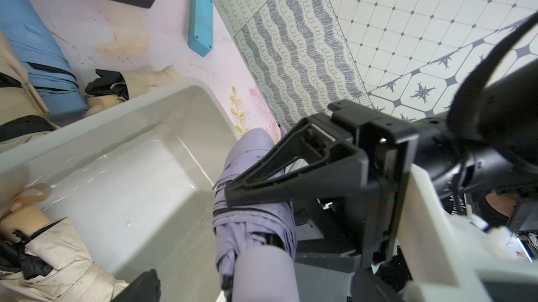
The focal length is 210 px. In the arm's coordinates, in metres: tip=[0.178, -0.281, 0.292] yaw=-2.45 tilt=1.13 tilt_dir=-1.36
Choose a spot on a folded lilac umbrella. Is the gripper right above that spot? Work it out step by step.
Folded lilac umbrella: pixel (254, 229)
Where the gripper would land: (255, 283)
Error right in the picture ≈ 0.004 m
Error up in the picture ≈ 0.024 m
Picture right, in the arm's axes = (cos(yaw), sin(yaw)) = (cos(-2.45), sin(-2.45)) = (-0.770, -0.638)
Picture up, in the arm's axes = (-sin(yaw), cos(yaw)) = (0.638, -0.770)
Move = error right * picture right + error up * picture up = 0.004 * (-0.770, -0.638) + 0.024 * (0.638, -0.770) = (0.012, -0.021) m
Target = tip + move = (0.178, -0.281) + (0.012, -0.021) = (0.190, -0.302) m
Distance to move = sqrt(0.012^2 + (-0.021)^2) = 0.024 m
Lined up (within 0.02 m)? 0.024 >= 0.02, so no
